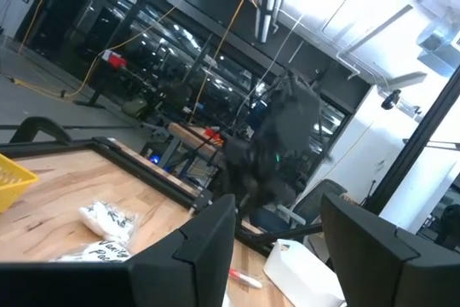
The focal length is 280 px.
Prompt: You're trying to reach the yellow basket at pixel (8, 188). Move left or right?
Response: Left for the yellow basket at pixel (8, 188).

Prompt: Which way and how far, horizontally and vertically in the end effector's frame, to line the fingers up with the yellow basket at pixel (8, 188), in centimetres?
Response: Move the gripper 31 centimetres left and 9 centimetres down.

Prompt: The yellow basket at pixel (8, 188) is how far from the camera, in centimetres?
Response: The depth is 33 centimetres.

